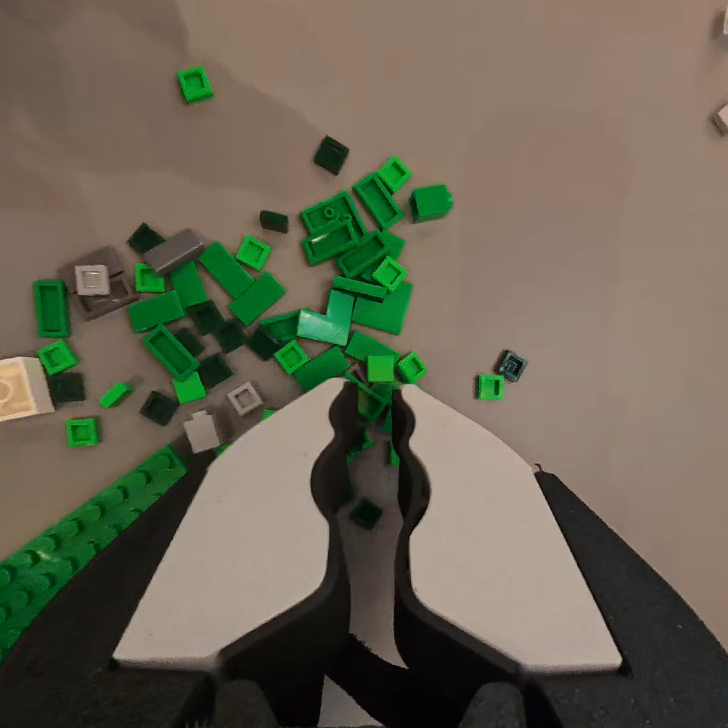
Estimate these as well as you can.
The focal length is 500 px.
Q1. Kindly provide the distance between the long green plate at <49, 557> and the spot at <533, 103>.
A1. 7.9 in.

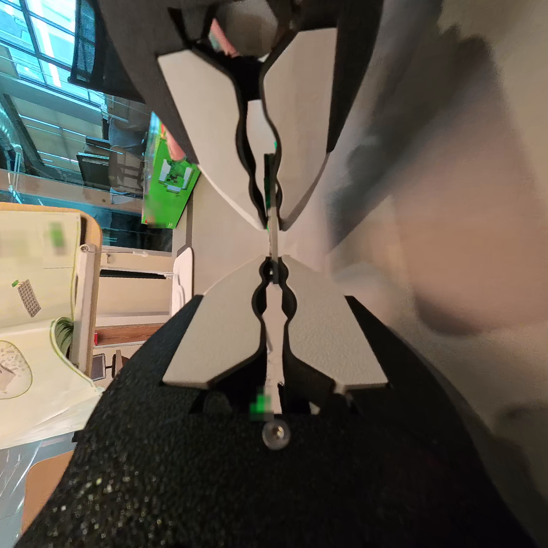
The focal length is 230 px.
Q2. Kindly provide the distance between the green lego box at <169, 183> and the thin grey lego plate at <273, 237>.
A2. 15.6 in.

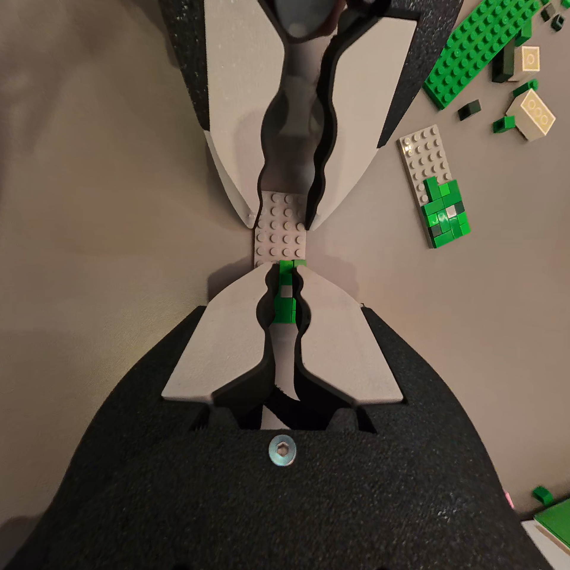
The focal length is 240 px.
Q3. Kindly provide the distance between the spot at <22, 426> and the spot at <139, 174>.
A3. 5.9 in.

